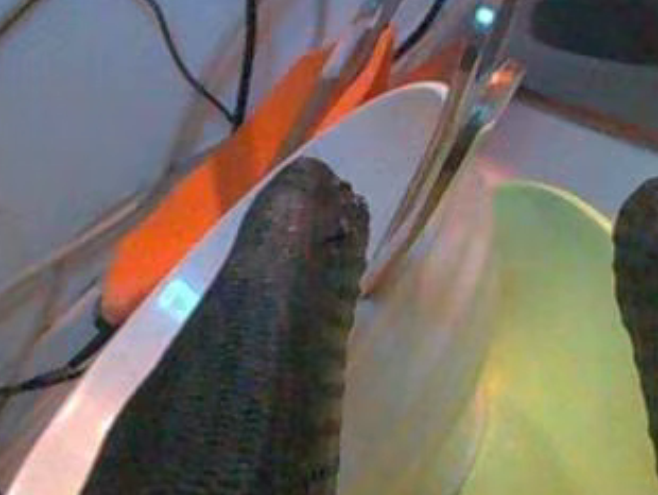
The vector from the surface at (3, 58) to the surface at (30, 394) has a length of 22 cm.
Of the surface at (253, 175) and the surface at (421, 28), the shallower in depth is the surface at (253, 175).
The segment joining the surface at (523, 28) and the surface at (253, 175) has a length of 17 cm.
